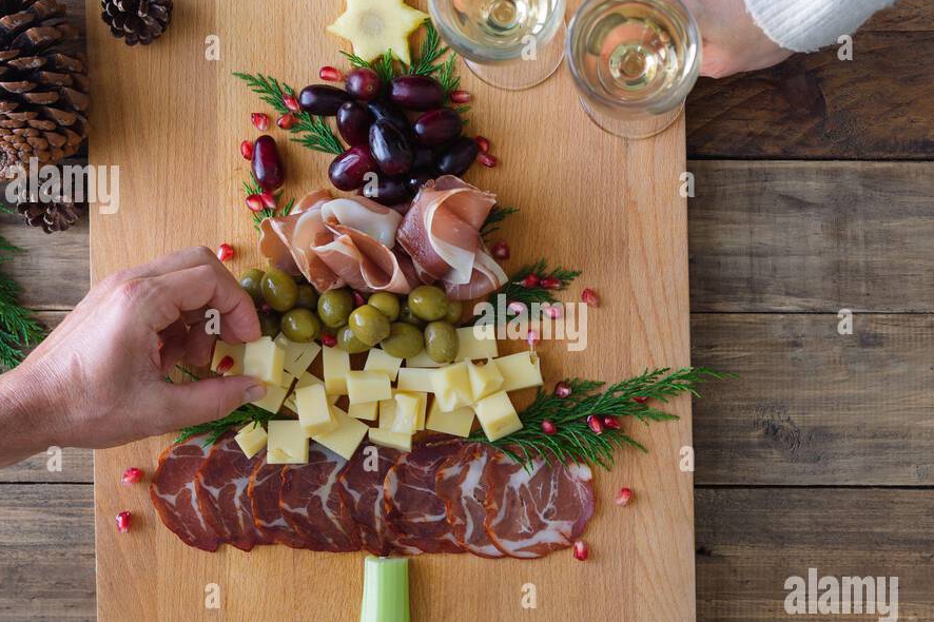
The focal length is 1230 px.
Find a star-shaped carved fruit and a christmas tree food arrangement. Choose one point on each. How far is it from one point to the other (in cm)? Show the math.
Star-shaped carved fruit: pixel (377, 20), depth ≈ 64.3 cm
Christmas tree food arrangement: pixel (408, 344), depth ≈ 63.1 cm
Difference across the image ≈ 17.0 cm
Depth difference = 64.3 - 63.1 = 1.2 cm
Straight-line distance = √(difference across the image² + depth difference²) = √(17.0² + 1.2²) = 17.0 cm
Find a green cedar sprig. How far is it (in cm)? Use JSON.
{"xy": [597, 405], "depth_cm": 64.4}
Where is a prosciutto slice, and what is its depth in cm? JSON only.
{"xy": [451, 238], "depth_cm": 61.7}
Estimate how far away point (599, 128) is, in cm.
64.8
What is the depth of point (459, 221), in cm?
62.1
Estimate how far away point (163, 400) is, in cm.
59.3
